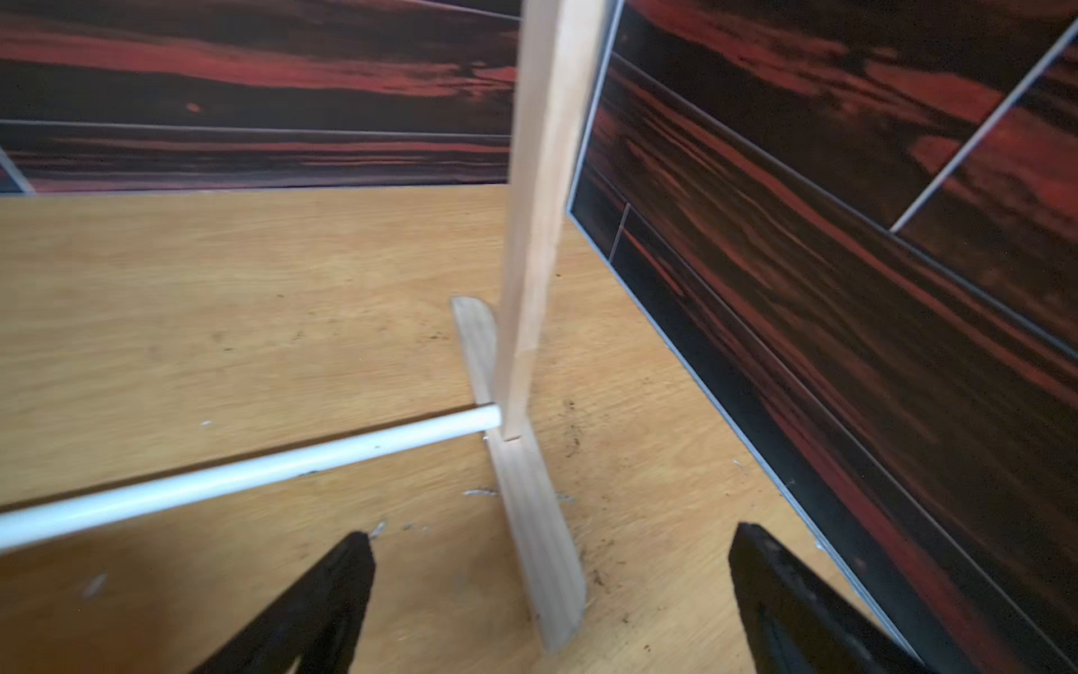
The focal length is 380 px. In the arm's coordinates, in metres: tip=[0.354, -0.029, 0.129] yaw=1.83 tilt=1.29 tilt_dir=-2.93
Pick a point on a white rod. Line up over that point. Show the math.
White rod: at (200, 485)
Where the gripper would land: (499, 645)
Offset right in the image ≈ -0.148 m
Offset up in the image ≈ 0.047 m
Image right, in the arm's axes = (cos(yaw), sin(yaw)) = (cos(1.83), sin(1.83)) = (-0.256, 0.967)
Image up, in the arm's axes = (-sin(yaw), cos(yaw)) = (-0.967, -0.256)
Move = offset right × image right + offset up × image up = -0.148 × (-0.256, 0.967) + 0.047 × (-0.967, -0.256) = (-0.008, -0.155) m
Target = tip + move = (0.354, -0.029) + (-0.008, -0.155) = (0.346, -0.184) m
Distance to move = √((-0.008)² + (-0.155)²) = 0.155 m
Already lined up (within 0.02 m)? 0.155 ≥ 0.02, so no
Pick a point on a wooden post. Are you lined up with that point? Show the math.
Wooden post: at (563, 26)
Where the gripper would land: (499, 645)
Offset right in the image ≈ -0.014 m, ignoring height (the point only appears right of the landing spot because of the viewpoint)
Offset up in the image ≈ 0.092 m
Image right, in the arm's axes = (cos(yaw), sin(yaw)) = (cos(1.83), sin(1.83)) = (-0.256, 0.967)
Image up, in the arm's axes = (-sin(yaw), cos(yaw)) = (-0.967, -0.256)
Move = offset right × image right + offset up × image up = -0.014 × (-0.256, 0.967) + 0.092 × (-0.967, -0.256) = (-0.085, -0.037) m
Target = tip + move = (0.354, -0.029) + (-0.085, -0.037) = (0.269, -0.066) m
Distance to move = √((-0.085)² + (-0.037)²) = 0.093 m
Lined up (within 0.02 m)? 0.093 ≥ 0.02, so no
